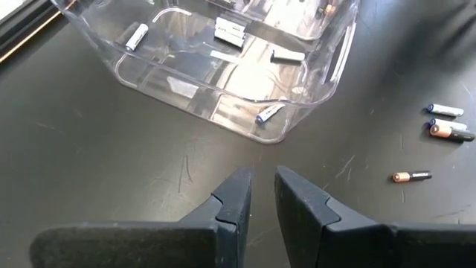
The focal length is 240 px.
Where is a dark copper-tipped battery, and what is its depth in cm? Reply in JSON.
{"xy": [402, 177], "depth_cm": 26.4}
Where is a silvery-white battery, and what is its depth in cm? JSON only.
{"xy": [141, 30], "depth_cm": 30.6}
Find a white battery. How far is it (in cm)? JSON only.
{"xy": [457, 126], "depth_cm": 29.3}
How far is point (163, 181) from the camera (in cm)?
24.6
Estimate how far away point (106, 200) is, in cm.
23.4
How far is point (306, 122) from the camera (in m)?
0.29
